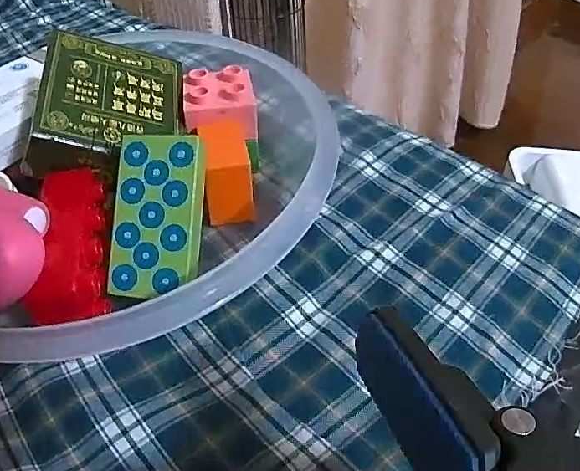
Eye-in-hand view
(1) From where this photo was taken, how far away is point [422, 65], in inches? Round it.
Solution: 47 inches
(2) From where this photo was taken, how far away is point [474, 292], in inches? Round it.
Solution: 7 inches
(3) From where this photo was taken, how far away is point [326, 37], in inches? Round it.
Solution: 34 inches
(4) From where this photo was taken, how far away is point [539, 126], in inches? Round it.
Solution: 60 inches
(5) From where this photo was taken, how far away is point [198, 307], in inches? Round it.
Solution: 6 inches
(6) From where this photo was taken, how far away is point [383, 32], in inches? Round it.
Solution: 39 inches
